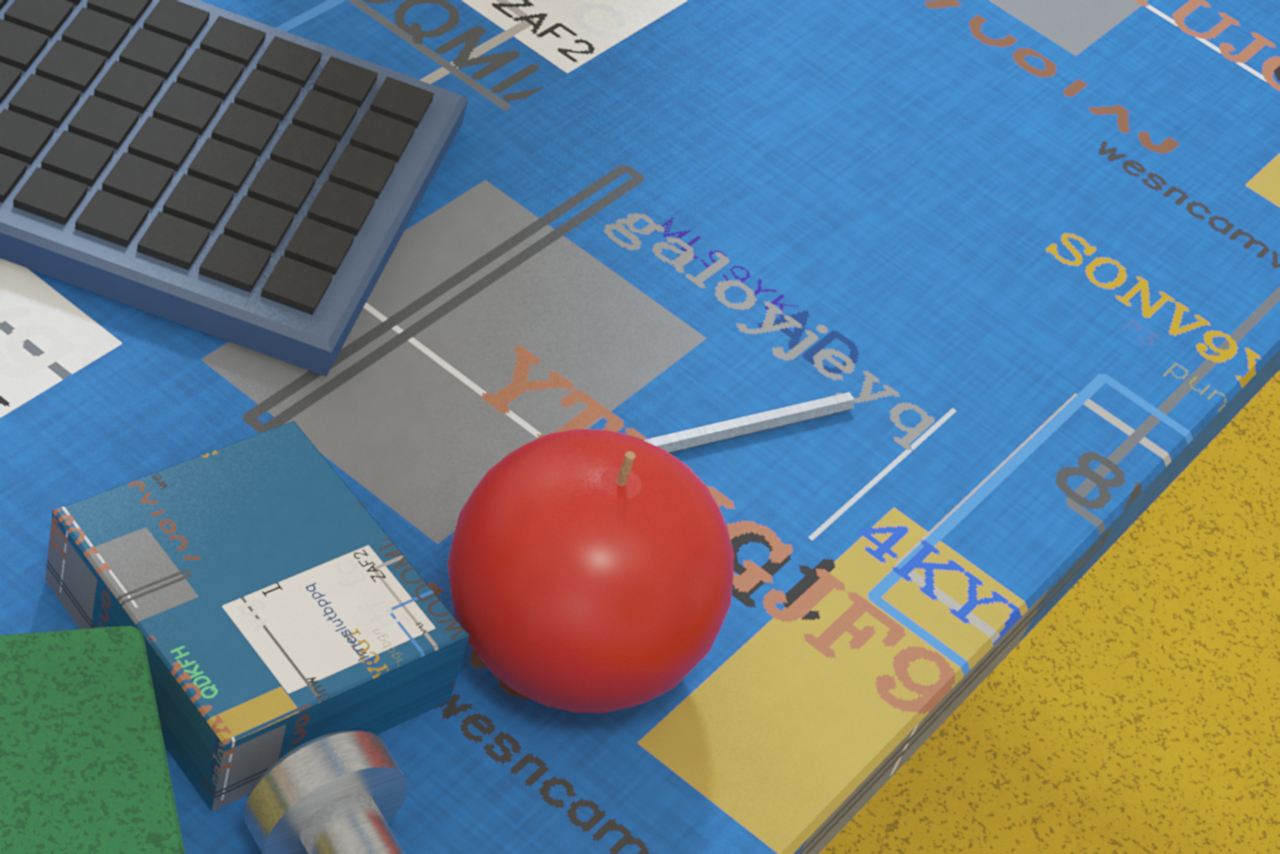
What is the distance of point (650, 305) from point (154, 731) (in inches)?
10.02

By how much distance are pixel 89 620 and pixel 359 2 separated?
11.49 inches

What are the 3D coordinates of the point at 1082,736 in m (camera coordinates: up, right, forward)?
(-0.226, 0.323, 1.832)

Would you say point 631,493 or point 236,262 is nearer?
point 631,493

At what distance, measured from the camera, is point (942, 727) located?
180.6 cm

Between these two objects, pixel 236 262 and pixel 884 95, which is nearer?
pixel 236 262

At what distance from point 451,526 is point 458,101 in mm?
169

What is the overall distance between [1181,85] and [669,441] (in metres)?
0.306

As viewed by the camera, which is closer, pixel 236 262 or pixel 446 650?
pixel 446 650

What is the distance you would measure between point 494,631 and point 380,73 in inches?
9.67

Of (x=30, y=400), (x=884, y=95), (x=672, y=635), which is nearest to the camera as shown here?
(x=672, y=635)

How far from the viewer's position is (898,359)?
78.7 cm

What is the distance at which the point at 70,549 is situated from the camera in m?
0.628

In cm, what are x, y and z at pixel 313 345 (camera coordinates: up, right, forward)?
(2.3, -9.3, 71.4)

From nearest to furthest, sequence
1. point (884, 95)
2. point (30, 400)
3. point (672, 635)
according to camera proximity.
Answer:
point (672, 635)
point (30, 400)
point (884, 95)

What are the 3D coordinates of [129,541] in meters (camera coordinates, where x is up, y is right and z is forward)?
(-0.029, -0.128, 0.627)

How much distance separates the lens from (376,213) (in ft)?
2.480

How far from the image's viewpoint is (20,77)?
2.492 ft

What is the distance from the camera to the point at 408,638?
627 millimetres

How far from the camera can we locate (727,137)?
0.845m

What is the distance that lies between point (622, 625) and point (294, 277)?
0.171 meters

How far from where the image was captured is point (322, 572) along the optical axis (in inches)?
25.00

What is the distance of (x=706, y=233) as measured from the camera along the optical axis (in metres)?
0.808
